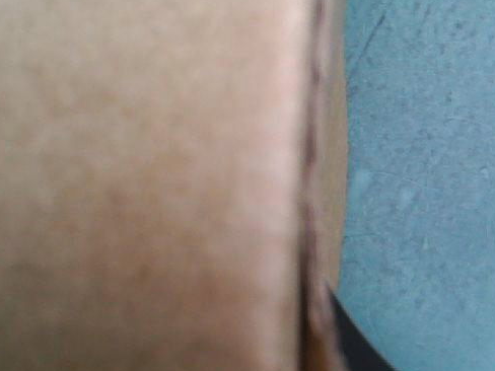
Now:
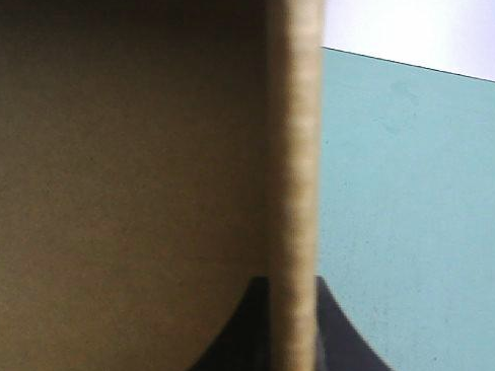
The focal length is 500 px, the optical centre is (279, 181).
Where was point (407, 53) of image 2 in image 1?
out of view
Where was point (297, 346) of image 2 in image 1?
moved
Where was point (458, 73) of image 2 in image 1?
out of view
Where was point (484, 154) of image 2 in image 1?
out of view
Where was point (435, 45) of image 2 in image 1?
out of view
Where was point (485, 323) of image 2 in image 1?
out of view
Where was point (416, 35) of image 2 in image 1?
out of view
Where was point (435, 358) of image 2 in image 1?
out of view
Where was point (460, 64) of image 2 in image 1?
out of view
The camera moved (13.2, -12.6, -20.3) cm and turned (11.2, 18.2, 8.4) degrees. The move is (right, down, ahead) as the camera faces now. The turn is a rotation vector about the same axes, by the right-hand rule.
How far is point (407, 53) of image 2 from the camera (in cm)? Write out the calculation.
In image 1: out of view, so can't triangulate
Depth by eye ≈ 67.5 cm
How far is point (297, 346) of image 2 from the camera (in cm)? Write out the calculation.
In image 1: it moved, so can't triangulate
Depth by eye ≈ 8.6 cm
